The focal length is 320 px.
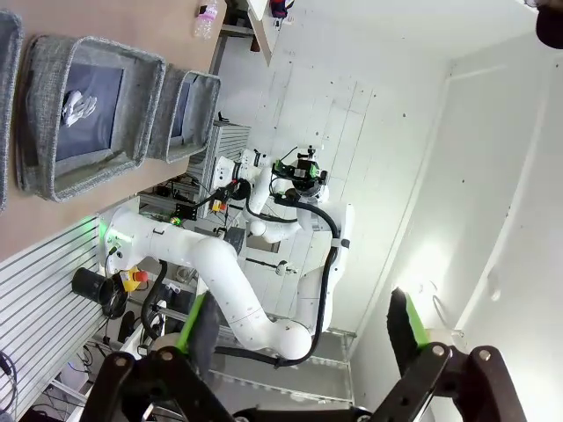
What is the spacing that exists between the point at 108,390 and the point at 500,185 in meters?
2.508

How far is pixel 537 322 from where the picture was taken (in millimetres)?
1273

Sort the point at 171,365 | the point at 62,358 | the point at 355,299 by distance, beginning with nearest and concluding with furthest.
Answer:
the point at 171,365
the point at 62,358
the point at 355,299

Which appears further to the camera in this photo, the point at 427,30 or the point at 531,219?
the point at 427,30

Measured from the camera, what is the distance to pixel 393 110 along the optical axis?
134.75 inches

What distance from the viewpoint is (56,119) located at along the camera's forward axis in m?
0.293

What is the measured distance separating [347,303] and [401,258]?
1029 millimetres

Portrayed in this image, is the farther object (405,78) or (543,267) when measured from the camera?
(405,78)

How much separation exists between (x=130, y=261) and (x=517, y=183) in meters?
2.223

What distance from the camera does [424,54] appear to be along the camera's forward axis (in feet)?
10.371

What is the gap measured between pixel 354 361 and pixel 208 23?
425.4cm

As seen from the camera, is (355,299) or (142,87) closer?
(142,87)

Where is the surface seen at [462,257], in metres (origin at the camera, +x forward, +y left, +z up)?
(2.266, -1.418, -0.329)

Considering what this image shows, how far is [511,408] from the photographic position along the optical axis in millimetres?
62

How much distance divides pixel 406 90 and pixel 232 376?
3.841 m

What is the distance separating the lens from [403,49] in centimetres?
318.2

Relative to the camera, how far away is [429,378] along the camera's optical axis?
0.081m

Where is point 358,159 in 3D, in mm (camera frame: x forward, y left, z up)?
(3601, -855, 657)

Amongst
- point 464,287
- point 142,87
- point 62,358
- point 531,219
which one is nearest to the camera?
point 142,87

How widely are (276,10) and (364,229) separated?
2619mm

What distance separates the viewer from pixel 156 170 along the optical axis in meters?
0.813

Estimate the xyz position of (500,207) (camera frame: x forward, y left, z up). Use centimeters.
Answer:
(190.6, -153.8, 6.4)

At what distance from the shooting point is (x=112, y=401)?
73 millimetres
